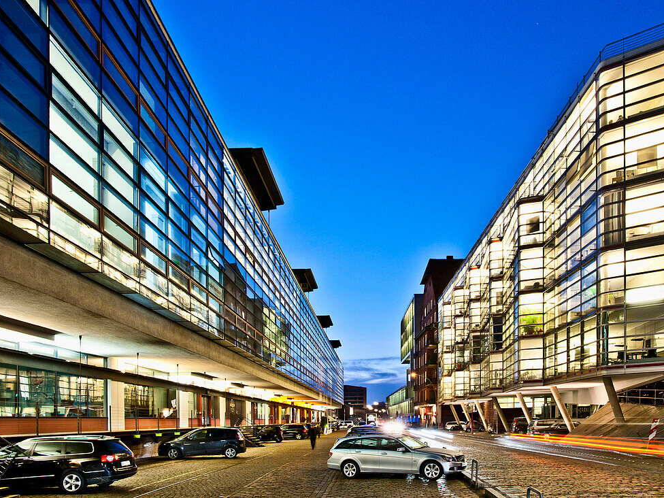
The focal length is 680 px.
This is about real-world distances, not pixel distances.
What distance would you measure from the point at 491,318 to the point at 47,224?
5472cm

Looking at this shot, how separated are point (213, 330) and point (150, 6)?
16275mm

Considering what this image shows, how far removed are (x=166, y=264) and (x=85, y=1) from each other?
1113 centimetres

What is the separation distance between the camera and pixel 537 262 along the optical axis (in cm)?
5111

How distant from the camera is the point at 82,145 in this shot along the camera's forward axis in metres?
21.2

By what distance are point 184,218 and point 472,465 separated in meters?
20.0

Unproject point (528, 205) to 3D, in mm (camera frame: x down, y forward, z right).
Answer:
(-3295, 51467, 15029)

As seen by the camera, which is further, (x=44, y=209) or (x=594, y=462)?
(x=594, y=462)

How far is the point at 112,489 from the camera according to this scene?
59.5ft

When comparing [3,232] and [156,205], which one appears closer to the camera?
[3,232]

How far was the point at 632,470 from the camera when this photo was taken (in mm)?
20722

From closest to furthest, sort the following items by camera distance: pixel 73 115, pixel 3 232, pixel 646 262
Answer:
1. pixel 3 232
2. pixel 73 115
3. pixel 646 262

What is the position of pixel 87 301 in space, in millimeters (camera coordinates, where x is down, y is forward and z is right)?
(1555, 20080, -7209)

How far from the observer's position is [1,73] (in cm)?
1677

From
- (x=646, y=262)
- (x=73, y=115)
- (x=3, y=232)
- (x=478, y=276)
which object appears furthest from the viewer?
(x=478, y=276)

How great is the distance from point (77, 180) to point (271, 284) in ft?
141

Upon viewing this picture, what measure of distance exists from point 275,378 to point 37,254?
44364mm

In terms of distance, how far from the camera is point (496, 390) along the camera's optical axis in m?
64.1

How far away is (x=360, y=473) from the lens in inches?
801

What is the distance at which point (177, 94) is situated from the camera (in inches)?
1280

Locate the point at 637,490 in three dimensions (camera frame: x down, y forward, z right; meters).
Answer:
(5.48, 15.28, 6.93)

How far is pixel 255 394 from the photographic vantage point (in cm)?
6812
